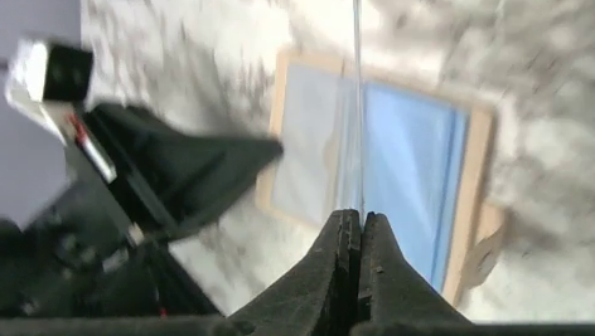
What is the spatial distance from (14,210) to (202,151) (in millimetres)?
512

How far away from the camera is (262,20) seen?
1.180ft

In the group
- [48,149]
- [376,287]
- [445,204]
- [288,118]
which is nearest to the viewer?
[376,287]

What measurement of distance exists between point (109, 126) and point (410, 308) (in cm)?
31.8

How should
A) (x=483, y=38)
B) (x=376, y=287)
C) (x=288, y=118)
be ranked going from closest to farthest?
(x=376, y=287) → (x=483, y=38) → (x=288, y=118)

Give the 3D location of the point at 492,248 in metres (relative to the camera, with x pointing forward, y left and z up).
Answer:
(0.241, -0.089, -0.037)

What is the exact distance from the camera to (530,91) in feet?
0.694

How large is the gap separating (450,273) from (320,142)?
0.373ft

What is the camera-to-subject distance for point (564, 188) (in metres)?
0.207

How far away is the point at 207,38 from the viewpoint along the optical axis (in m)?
0.422

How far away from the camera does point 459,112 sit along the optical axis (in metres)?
0.243

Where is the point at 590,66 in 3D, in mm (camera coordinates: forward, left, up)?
(189, -110, 38)

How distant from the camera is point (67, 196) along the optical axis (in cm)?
37.3

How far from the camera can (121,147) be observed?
36.1cm

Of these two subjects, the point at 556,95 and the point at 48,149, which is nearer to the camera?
the point at 556,95

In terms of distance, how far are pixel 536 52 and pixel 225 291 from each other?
0.340 meters

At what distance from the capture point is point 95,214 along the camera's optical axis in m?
0.365

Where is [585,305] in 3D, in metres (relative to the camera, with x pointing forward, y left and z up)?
(0.207, -0.116, -0.056)

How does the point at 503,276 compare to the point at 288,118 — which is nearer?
the point at 503,276

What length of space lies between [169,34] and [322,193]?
22.1cm

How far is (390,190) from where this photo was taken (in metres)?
0.289

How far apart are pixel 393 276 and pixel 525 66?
0.500 feet

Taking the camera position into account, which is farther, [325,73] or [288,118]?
[288,118]
